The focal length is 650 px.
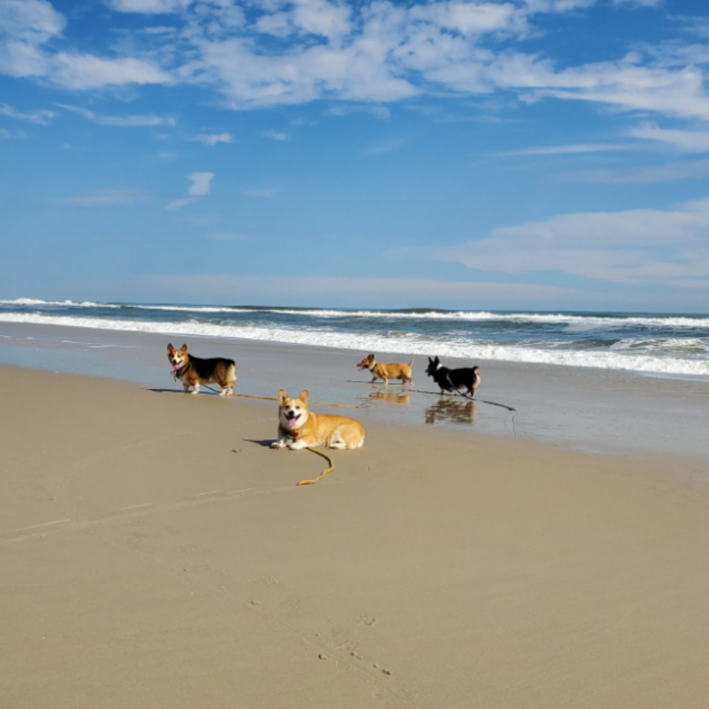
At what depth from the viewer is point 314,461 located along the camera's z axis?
5.50m

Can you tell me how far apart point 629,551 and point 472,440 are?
9.89 ft

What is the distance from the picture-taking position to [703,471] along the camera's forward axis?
5.34 m

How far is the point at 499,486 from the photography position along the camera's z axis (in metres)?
4.74

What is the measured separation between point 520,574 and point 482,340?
763 inches

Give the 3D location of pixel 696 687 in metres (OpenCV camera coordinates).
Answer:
(1.20, 1.17, 2.29)

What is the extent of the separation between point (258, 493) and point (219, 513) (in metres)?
0.52

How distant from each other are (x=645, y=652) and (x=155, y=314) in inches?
1852

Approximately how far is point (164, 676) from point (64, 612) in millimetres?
635

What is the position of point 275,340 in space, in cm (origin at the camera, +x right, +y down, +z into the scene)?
(-270, -48, 2230)

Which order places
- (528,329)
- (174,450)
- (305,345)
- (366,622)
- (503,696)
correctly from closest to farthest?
(503,696)
(366,622)
(174,450)
(305,345)
(528,329)

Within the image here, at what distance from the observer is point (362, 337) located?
74.4ft

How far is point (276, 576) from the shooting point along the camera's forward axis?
304 centimetres

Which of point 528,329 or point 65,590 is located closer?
point 65,590

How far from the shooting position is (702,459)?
5766 millimetres

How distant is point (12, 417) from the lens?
667cm

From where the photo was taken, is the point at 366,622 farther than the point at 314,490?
No

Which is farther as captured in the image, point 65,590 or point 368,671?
point 65,590

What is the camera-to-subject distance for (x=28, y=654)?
2301 mm

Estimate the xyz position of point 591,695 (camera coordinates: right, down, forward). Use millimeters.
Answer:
(810, 1168, 2236)

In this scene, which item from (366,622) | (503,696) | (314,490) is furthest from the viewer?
(314,490)

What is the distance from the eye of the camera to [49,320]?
3381cm

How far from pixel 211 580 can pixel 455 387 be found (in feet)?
25.0
